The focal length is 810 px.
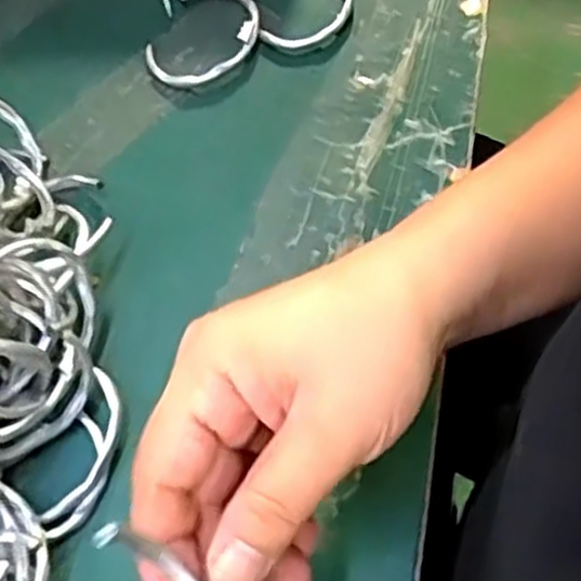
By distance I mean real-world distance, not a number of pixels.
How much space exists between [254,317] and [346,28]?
0.753 feet

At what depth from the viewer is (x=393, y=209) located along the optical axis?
0.378 metres

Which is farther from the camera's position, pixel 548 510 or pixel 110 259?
pixel 110 259

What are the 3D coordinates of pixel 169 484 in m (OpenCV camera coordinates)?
(-0.033, 0.053, 0.243)

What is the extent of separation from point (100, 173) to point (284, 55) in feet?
0.366

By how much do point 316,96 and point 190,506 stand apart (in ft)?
0.740

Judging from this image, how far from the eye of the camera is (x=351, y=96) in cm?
40.4

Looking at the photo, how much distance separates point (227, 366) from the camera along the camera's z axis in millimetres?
243

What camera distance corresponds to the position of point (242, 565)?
243 millimetres

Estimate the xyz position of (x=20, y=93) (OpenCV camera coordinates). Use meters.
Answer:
(-0.139, -0.102, 0.422)

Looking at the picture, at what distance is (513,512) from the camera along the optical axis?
0.235 m

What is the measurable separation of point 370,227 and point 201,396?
157 mm

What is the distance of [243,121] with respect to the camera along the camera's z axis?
400 millimetres

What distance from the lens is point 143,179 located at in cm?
39.5

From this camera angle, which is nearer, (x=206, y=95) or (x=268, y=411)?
(x=268, y=411)

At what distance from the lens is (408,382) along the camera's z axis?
9.60 inches

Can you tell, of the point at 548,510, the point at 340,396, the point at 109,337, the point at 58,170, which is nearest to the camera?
the point at 548,510

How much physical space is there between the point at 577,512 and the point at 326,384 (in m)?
0.075

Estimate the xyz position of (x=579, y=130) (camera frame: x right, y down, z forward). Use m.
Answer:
(0.109, -0.060, 0.291)

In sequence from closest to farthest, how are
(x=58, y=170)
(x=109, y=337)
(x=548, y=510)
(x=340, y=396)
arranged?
(x=548, y=510) < (x=340, y=396) < (x=109, y=337) < (x=58, y=170)

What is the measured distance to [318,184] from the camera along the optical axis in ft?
1.263

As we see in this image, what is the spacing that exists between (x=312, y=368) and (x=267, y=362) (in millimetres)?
13

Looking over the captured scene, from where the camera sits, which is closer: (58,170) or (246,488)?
(246,488)
